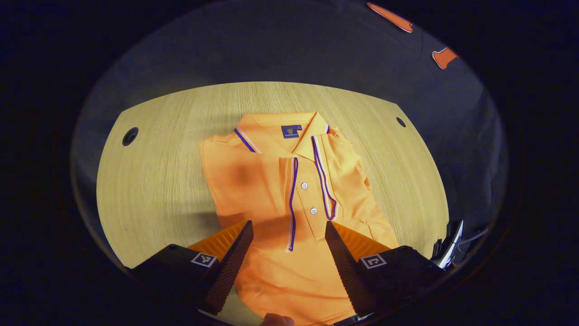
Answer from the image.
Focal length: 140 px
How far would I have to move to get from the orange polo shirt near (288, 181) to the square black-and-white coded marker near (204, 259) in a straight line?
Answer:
16.8 cm.
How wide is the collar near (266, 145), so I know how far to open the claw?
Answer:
13.6 cm.
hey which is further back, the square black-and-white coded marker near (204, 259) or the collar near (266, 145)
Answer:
The collar.
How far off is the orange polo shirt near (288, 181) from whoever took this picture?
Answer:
21.5 cm.
